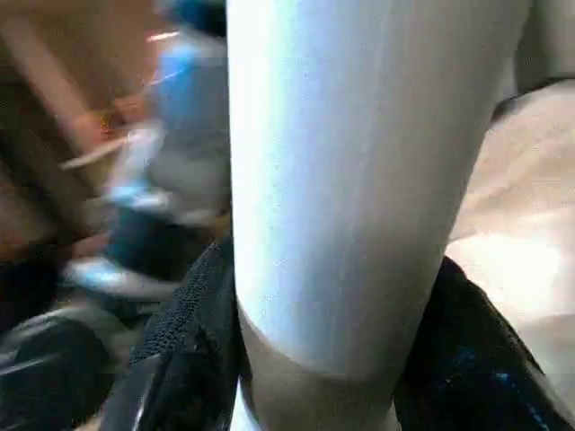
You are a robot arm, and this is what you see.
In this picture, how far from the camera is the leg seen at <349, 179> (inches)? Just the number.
2.0
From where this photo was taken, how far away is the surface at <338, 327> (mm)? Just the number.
65
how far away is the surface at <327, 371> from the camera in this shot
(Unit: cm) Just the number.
7.1
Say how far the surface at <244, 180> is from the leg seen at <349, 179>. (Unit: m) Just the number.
0.019
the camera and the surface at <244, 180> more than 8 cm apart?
No.
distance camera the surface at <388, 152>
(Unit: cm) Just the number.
4.9
